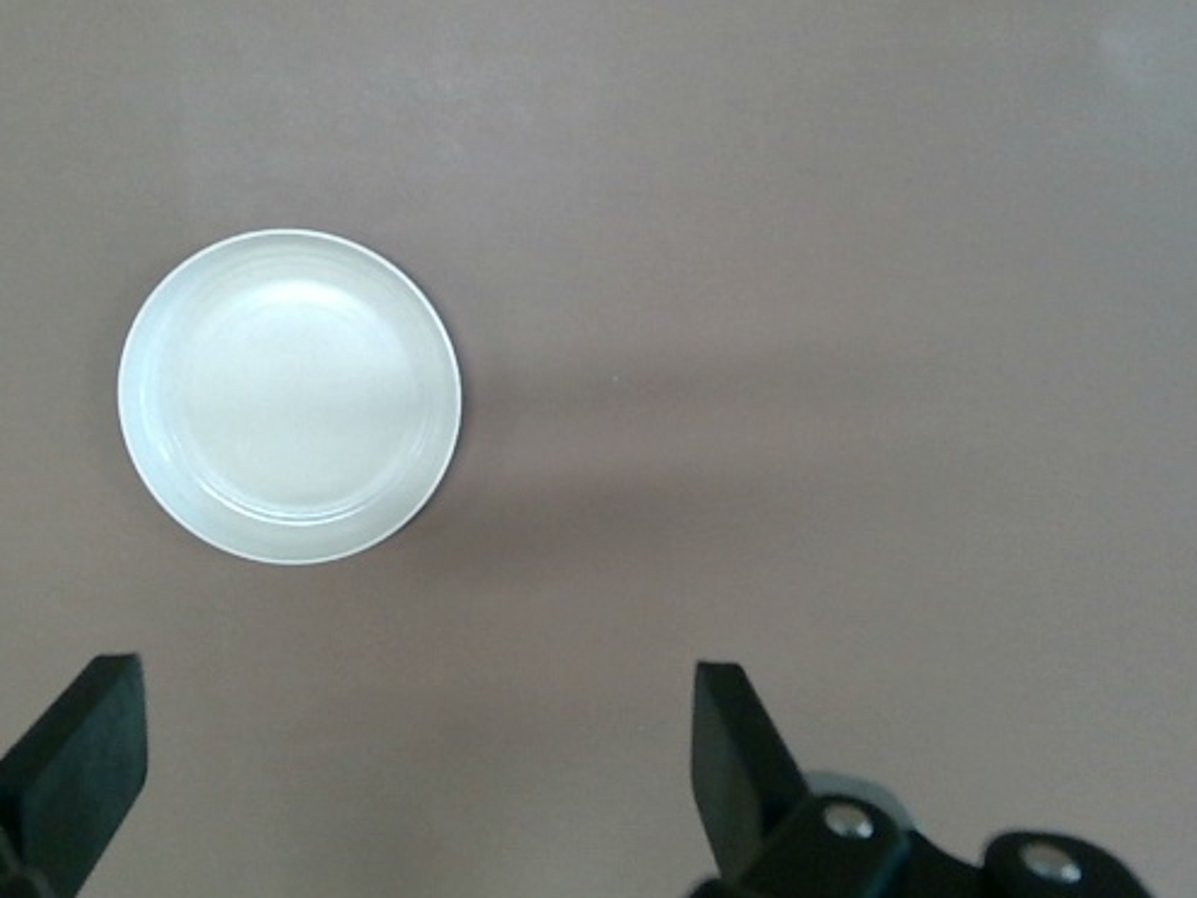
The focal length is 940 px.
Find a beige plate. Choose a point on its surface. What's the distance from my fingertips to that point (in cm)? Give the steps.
Where the fingertips would meet: pixel (427, 681), depth ≈ 16.4 cm
Beige plate: pixel (288, 397), depth ≈ 56.1 cm
Forward = object depth - fingertip depth = 56.1 - 16.4 = 39.7 cm
Right of the fingertips ≈ -10.9 cm
Down from the fingertips ≈ -2.7 cm
Distance = sqrt(forward^2 + right^2 + down^2) = sqrt(39.7^2 + (-10.9)^2 + (-2.7)^2) = 41.3 cm
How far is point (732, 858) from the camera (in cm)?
12.3
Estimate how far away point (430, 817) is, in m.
0.595
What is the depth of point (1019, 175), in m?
0.553
